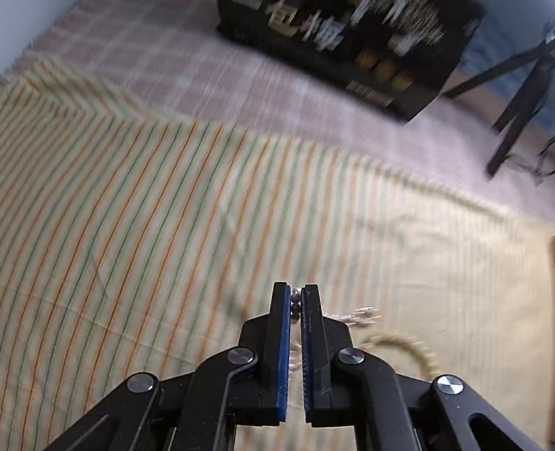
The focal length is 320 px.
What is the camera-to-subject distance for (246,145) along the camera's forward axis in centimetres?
22.7

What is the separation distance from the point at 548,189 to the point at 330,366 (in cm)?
49.0

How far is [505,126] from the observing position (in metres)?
0.352

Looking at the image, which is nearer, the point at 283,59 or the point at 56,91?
the point at 56,91

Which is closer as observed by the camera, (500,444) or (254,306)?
(500,444)

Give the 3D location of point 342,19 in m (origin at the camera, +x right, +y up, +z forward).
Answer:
(0.056, 0.183, 0.238)

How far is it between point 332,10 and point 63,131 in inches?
9.68

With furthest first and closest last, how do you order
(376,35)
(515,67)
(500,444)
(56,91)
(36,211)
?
(515,67), (376,35), (56,91), (36,211), (500,444)

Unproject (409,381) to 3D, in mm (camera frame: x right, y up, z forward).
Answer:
(34, -42, 72)

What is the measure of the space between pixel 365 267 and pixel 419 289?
4.8cm

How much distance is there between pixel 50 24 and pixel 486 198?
52.4 cm

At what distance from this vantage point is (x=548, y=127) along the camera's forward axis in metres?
0.505

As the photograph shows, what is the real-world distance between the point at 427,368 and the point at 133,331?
19.4 cm

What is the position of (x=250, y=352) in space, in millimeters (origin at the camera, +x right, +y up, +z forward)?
(-8, -34, 82)

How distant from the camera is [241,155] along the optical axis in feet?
0.732

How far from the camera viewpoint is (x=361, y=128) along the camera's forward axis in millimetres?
275

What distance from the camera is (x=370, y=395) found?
0.065 m

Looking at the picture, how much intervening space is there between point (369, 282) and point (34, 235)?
225 mm

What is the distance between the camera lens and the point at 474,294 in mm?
232

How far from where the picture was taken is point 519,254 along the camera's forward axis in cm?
26.6

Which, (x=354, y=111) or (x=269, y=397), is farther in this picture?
(x=354, y=111)

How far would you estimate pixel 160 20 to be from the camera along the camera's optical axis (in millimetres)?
274

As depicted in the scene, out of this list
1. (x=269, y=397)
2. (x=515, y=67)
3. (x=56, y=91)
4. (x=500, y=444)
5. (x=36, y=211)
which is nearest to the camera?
(x=500, y=444)
